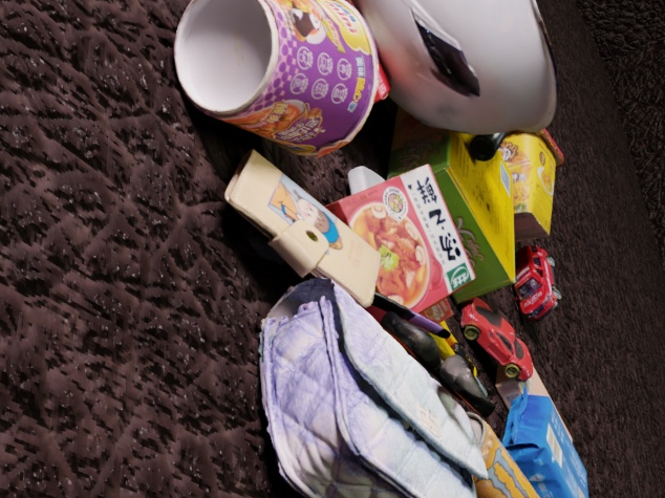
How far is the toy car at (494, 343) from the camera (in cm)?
100.2
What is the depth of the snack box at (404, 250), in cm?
75.9
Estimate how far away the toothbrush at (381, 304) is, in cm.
67.9
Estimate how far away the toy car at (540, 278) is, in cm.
122.5
